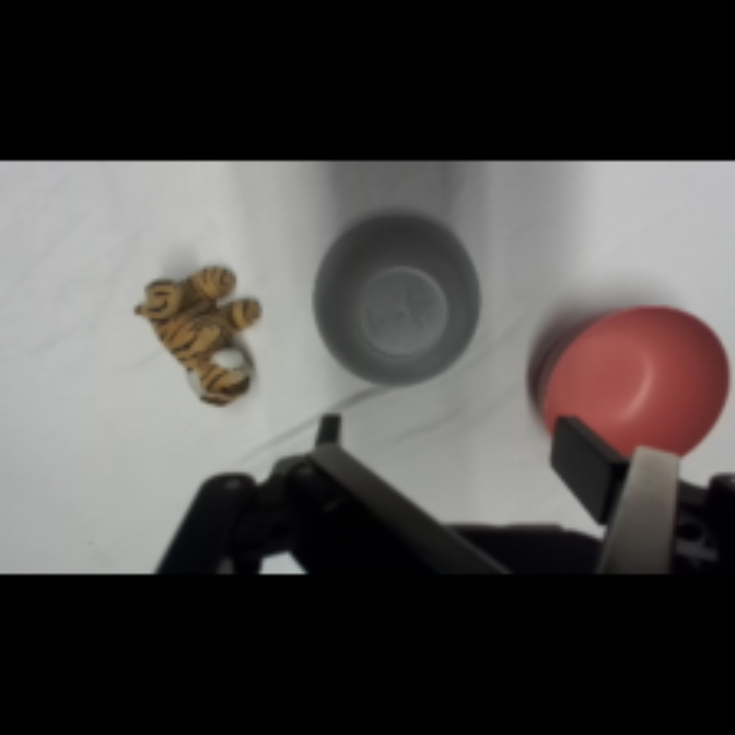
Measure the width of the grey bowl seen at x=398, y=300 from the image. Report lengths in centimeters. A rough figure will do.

16 cm

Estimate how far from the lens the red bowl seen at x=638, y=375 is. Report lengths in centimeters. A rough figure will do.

44 cm

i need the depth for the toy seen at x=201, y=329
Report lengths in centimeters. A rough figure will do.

37 cm

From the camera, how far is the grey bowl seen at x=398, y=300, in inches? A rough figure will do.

14 in

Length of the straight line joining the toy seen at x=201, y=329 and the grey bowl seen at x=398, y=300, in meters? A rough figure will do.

0.18 m

